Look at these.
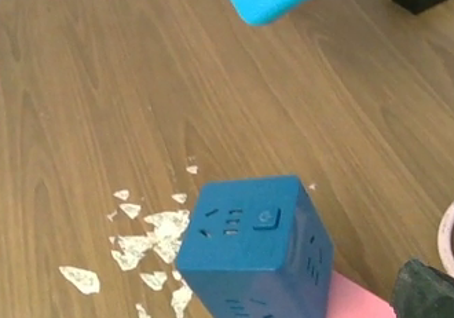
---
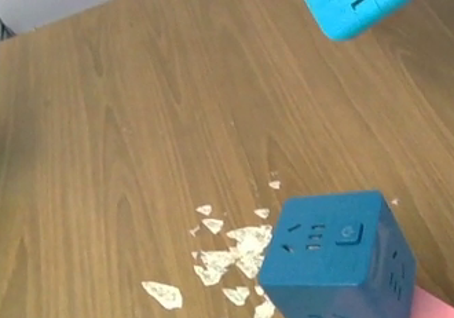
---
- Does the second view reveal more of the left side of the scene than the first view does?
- yes
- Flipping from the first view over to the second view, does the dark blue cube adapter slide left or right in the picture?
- right
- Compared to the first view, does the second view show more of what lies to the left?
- yes
